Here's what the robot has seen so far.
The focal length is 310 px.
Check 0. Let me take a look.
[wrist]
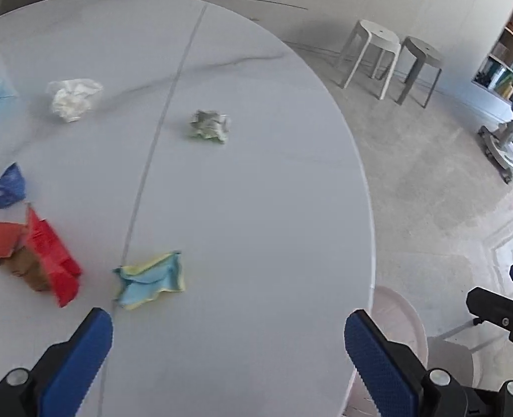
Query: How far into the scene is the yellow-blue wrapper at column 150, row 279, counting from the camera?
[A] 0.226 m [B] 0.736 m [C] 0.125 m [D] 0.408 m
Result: A
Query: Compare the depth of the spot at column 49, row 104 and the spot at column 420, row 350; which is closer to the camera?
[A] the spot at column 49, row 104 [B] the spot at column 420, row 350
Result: A
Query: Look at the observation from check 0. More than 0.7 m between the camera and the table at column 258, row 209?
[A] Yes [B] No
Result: B
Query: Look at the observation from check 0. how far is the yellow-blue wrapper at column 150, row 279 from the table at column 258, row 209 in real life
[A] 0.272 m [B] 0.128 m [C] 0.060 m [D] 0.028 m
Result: B
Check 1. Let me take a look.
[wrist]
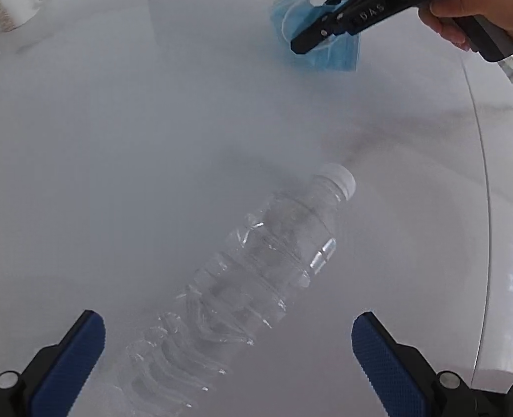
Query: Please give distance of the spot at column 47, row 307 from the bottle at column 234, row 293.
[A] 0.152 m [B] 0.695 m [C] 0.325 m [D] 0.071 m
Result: A
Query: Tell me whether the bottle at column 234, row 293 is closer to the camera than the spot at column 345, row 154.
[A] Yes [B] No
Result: A
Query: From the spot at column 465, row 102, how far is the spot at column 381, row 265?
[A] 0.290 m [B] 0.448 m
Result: A
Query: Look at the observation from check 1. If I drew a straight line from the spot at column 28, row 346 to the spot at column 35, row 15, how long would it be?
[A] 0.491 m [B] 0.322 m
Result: A
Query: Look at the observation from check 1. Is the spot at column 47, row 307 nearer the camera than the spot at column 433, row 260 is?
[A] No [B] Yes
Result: B
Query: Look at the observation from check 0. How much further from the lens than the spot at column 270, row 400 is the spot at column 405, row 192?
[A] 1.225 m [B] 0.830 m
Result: A
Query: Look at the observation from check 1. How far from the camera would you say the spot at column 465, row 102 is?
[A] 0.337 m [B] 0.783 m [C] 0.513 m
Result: A
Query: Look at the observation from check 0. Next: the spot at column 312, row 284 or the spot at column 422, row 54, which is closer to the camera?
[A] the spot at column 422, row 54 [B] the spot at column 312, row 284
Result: B
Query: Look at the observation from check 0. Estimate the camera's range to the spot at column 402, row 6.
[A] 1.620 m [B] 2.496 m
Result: A
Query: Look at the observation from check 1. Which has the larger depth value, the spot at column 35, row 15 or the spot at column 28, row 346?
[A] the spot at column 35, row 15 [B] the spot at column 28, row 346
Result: A
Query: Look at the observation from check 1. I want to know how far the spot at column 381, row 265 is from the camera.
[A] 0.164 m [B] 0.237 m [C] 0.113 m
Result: B
